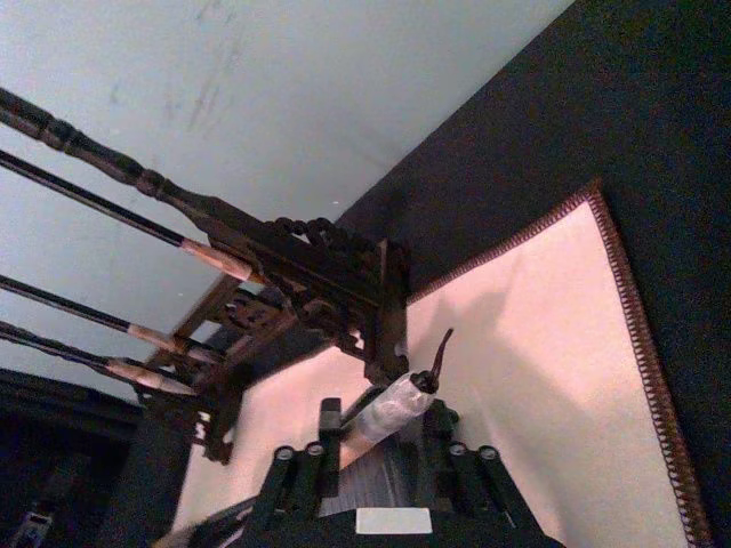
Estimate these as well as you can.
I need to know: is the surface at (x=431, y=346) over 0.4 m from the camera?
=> No.
